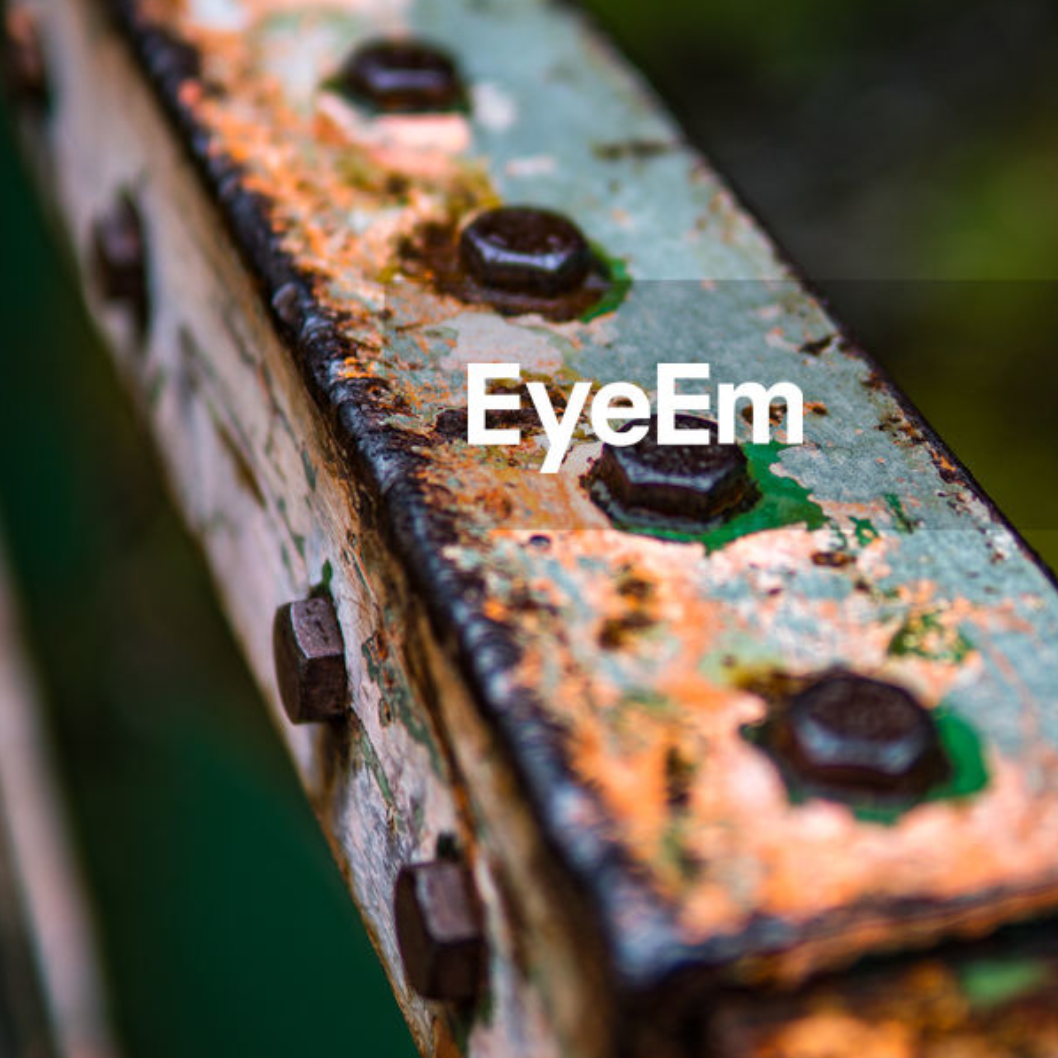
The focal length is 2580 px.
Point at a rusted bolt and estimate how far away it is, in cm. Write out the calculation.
Location: (858, 738)
Edge pixels: (775, 718), (945, 759)
Apparent size = √((945 - 775)² + (759 - 718)²) = 175 px
True size ≈ 2.8 cm
Depth = focal length × true size / apparent size = 2580 × 2.8 / 175 = 41.3 cm
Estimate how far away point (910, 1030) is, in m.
0.39
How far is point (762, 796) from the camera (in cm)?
41.1
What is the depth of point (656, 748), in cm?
41.4
